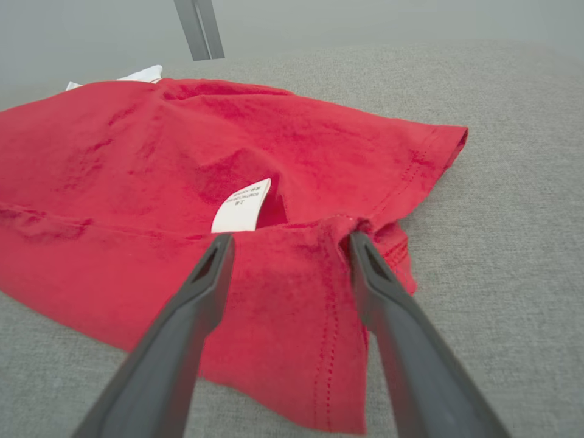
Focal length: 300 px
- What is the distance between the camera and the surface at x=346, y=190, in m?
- around 0.178 metres
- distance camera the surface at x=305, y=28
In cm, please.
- around 63.2 centimetres
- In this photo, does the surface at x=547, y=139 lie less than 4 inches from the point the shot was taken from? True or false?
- false
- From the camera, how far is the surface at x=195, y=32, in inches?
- around 25.5 inches
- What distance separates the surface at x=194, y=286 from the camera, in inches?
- around 3.2 inches
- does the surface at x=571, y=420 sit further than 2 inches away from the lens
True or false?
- true
